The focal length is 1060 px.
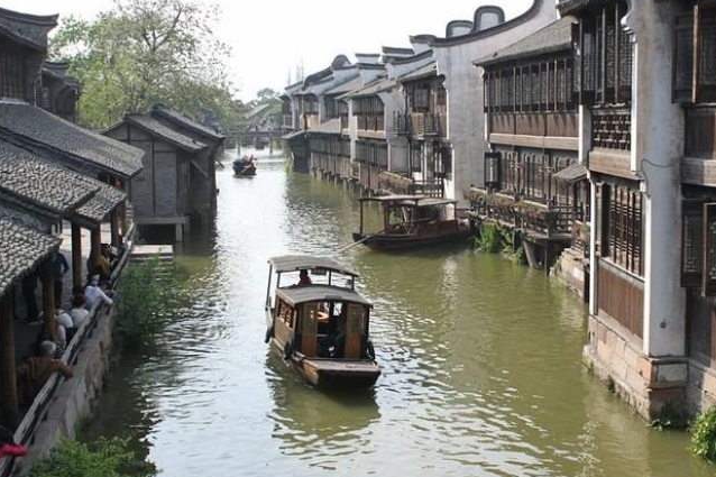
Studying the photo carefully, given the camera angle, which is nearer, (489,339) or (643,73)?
(643,73)

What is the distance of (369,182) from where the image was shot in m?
68.3

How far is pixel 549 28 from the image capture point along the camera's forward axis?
38586 millimetres

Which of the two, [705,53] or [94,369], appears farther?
[94,369]

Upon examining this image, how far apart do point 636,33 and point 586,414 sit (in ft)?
22.5

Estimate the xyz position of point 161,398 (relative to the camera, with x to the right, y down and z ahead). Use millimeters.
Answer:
(-3862, 3148, 20946)

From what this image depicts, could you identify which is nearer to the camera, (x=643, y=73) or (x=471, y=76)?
(x=643, y=73)

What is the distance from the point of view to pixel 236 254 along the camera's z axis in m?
40.7

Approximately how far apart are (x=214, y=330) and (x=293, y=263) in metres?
3.28

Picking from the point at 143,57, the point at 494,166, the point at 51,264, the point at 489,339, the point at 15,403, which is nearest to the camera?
the point at 15,403

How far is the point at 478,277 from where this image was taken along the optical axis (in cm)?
3451

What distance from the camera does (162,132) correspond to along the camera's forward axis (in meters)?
44.5

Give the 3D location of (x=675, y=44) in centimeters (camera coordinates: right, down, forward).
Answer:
(501, -307, 1659)

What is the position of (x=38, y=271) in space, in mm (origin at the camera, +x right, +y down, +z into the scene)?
(-6078, 619, 20374)

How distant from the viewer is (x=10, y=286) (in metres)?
11.3

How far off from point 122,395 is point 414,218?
23.9m

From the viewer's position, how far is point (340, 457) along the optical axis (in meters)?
17.6

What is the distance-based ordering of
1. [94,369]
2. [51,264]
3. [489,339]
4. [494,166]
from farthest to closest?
1. [494,166]
2. [489,339]
3. [94,369]
4. [51,264]

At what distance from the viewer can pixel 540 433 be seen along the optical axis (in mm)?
18344

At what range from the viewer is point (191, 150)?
44.4m

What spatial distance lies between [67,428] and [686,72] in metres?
10.8

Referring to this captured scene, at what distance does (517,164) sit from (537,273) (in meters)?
6.24

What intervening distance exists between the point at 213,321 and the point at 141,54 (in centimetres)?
3652
